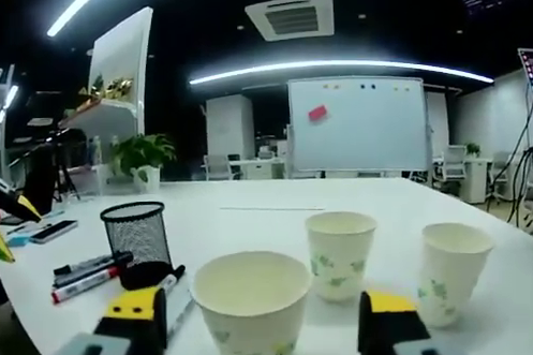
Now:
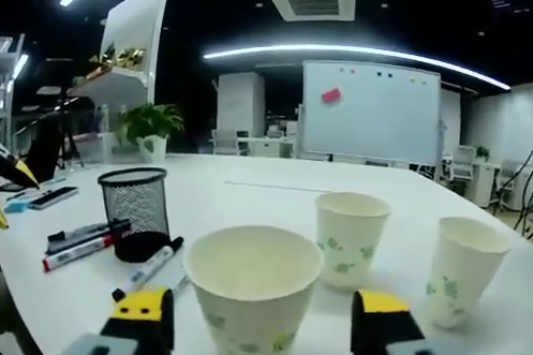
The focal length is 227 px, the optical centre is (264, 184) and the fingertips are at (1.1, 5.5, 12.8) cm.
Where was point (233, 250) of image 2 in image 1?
[232, 274]
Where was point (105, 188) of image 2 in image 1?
[108, 223]
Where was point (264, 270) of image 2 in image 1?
[262, 290]
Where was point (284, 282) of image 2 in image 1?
[279, 299]
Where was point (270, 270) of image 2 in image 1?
[267, 290]
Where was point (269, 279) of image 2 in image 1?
[266, 297]
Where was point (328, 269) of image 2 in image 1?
[321, 285]
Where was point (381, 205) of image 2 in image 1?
[367, 220]
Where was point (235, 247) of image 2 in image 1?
[234, 272]
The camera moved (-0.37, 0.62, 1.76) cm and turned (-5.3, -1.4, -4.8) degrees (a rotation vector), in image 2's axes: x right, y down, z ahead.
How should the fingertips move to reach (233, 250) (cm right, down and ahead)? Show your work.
Match in image 1: (232, 274)
Lens distortion: small
Without the rotation = (232, 274) rotated by (5.3, 1.4, 4.8) degrees = (232, 248)
Parallax in y = 248 - 250 = -2 px, too small to triangulate
Depth: about 13.9 cm
Right of the camera: about -2.0 cm
Down from the camera: about 4.2 cm
From the fingertips = (right, down, depth) - fingertips = (-2.0, 4.2, 13.9) - (1.1, 5.5, 12.8) = (-3.1, -1.3, 1.1) cm
Would closing now pinch that exact spot? maybe
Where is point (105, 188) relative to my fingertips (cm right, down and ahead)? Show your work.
Match in image 1: (108, 223)
Lens distortion: too large to triangulate
Depth: about 19.8 cm
Right of the camera: about -16.9 cm
Down from the camera: about 0.4 cm
From the fingertips = (right, down, depth) - fingertips = (-16.9, 0.4, 19.8) - (1.1, 5.5, 12.8) = (-18.0, -5.1, 7.0) cm
Would closing now pinch that exact spot? no
